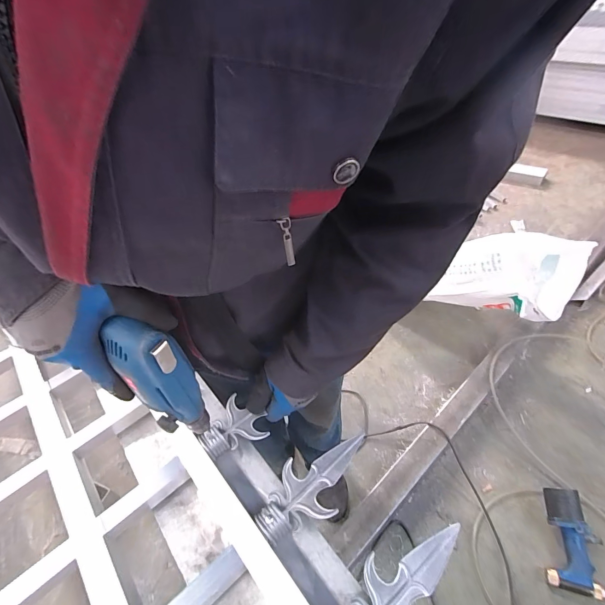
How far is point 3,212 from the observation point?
0.176 meters

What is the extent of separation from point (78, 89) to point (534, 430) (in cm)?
135.7

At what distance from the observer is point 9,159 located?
0.529ft

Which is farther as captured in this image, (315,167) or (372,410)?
(372,410)

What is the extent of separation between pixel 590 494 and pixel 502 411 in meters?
0.298

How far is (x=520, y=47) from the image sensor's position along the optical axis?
18.9 cm

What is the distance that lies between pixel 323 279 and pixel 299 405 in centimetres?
18.2

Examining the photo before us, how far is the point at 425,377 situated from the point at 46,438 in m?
1.148

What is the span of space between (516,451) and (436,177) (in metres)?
1.138

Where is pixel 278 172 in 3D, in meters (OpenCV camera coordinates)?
(-0.013, -0.067, 0.188)

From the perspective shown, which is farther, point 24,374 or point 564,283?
point 564,283

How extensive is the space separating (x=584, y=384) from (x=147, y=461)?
1360mm

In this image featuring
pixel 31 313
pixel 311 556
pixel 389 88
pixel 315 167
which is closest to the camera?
pixel 389 88

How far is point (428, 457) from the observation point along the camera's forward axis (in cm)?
101.6

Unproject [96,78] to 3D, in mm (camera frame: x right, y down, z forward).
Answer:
(-73, -79, 129)

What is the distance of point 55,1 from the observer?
0.119 meters

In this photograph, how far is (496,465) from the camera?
1060 millimetres

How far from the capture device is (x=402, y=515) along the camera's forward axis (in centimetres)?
98.4

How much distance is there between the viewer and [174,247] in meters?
0.204

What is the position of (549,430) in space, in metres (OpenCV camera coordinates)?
(0.798, 0.414, 1.131)

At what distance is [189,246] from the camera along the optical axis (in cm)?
20.6

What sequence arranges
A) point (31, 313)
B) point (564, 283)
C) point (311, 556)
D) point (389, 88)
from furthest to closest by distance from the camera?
1. point (564, 283)
2. point (311, 556)
3. point (31, 313)
4. point (389, 88)
